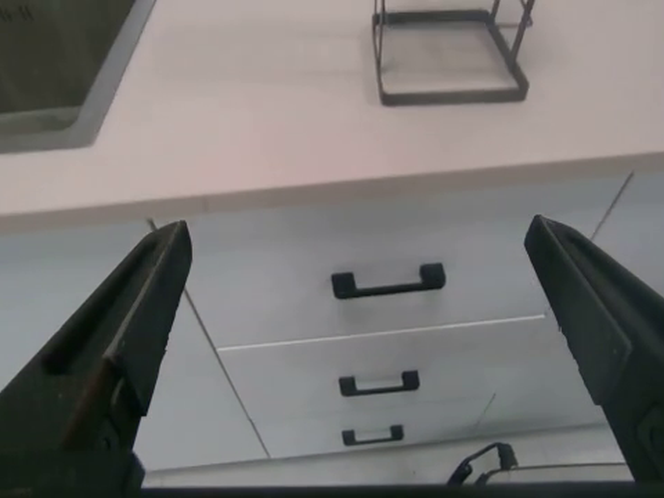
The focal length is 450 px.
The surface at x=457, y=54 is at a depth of 36.1 centimetres.
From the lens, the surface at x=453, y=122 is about 31.9 centimetres away.
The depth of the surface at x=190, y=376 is 51.8 centimetres.
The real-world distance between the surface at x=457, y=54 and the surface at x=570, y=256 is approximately 30.2 centimetres.
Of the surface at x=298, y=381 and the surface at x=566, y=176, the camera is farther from the surface at x=298, y=381.
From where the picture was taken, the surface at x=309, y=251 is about 36.0 centimetres away.
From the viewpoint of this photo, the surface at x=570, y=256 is 10.7 centimetres away.
